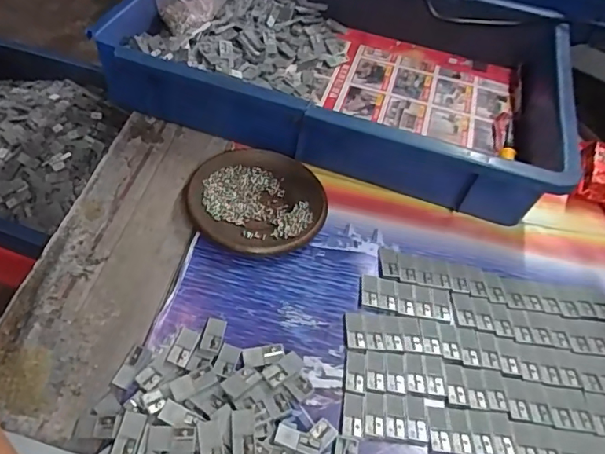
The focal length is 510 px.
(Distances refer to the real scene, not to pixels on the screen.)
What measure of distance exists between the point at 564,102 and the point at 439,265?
19.0 centimetres

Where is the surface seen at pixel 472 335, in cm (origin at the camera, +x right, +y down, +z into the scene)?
(12.2, 7.7, 38.7)

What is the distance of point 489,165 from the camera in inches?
15.77

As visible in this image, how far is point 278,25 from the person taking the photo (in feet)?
1.957

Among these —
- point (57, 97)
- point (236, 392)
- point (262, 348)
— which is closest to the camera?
point (236, 392)

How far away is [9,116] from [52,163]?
11.5cm

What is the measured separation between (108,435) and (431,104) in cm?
44.5

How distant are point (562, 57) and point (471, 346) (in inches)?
12.90

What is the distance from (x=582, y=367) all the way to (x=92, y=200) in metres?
0.391

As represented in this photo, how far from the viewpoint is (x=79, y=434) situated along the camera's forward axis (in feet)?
0.990

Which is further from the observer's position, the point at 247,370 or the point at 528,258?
the point at 528,258

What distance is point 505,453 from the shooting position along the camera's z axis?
0.338 metres

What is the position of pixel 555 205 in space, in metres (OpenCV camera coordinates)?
(0.232, -0.021, 0.494)

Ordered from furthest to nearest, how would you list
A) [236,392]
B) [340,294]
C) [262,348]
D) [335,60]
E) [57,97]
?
[57,97]
[335,60]
[340,294]
[262,348]
[236,392]

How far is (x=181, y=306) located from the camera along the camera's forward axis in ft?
1.201

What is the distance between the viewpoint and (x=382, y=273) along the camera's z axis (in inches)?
16.22

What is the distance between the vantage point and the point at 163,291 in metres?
0.373

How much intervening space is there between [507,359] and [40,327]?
0.325 m

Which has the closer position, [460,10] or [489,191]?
[489,191]

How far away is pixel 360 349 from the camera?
367 millimetres

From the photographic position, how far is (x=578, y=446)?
1.136ft

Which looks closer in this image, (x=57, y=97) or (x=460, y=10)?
(x=460, y=10)

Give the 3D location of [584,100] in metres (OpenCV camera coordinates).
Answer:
(0.310, -0.140, 0.586)
